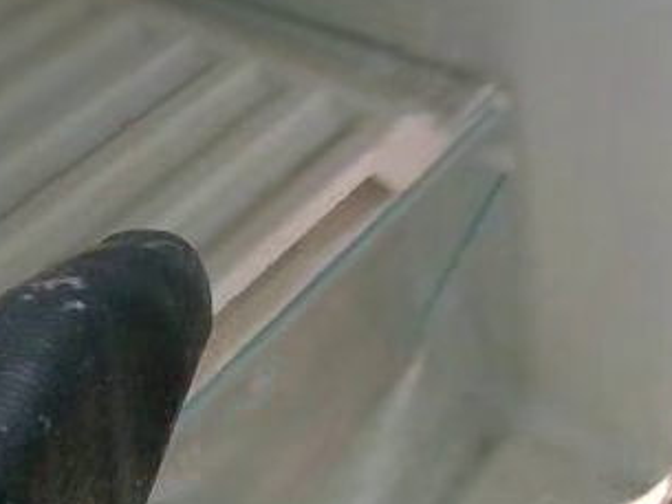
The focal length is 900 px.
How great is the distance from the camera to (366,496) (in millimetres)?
393

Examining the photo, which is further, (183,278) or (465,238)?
(465,238)

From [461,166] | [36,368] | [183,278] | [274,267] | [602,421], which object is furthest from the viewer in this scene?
[602,421]

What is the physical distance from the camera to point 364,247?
0.296 meters

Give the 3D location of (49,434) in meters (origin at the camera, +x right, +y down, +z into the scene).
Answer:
(-0.020, 0.013, 0.067)

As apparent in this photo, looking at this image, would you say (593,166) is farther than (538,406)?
No

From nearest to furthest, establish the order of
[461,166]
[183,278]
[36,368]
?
1. [36,368]
2. [183,278]
3. [461,166]

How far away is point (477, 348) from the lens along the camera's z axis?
1.351 ft

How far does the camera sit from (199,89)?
320 millimetres

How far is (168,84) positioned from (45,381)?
27.0 cm

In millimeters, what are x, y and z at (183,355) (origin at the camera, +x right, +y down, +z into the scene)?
(-16, 11, 96)

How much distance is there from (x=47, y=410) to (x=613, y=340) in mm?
352

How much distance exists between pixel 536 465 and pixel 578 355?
0.072m

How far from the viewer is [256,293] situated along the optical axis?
0.271 meters

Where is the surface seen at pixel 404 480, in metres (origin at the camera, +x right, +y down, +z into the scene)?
(0.031, 0.104, 0.413)

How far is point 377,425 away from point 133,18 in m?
0.190

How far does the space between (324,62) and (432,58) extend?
4.2cm

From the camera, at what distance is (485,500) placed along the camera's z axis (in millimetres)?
444

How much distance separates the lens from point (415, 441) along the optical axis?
40.4cm

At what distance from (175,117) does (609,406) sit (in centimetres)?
24.6

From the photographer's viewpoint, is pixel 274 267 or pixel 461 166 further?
pixel 461 166

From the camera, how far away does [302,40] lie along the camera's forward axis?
33.7 cm

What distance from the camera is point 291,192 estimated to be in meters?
0.277
